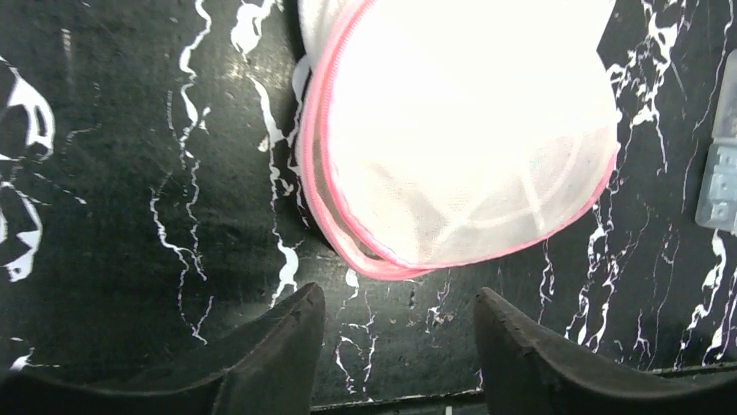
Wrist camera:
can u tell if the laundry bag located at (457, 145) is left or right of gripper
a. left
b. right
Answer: b. right
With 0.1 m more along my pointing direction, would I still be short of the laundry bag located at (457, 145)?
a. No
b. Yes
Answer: a. No
